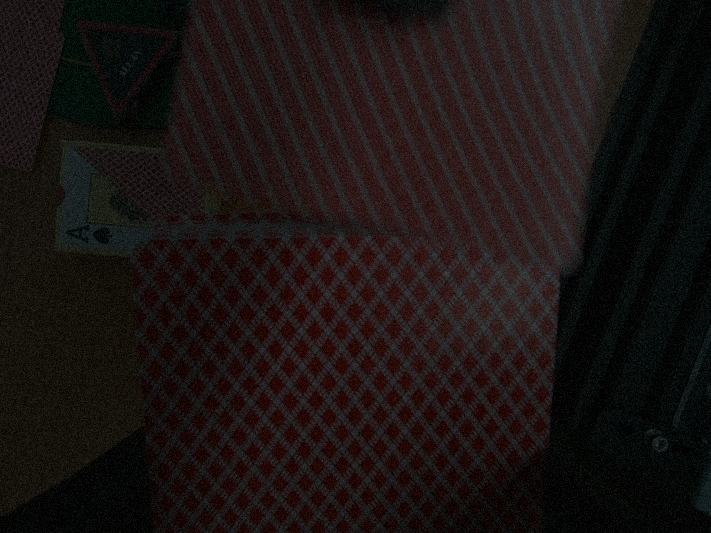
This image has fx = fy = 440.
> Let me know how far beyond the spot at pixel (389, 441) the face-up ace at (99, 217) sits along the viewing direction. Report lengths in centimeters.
18.1 cm
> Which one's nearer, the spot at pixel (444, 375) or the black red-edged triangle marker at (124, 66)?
The spot at pixel (444, 375)
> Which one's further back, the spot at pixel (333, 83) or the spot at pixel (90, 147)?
The spot at pixel (90, 147)
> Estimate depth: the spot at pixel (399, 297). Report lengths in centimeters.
6.3 cm
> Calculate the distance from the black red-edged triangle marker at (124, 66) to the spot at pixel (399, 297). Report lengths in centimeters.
26.8 cm
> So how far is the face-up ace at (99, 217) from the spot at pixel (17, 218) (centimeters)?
6.9 cm
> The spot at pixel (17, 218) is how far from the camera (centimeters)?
27.0 cm
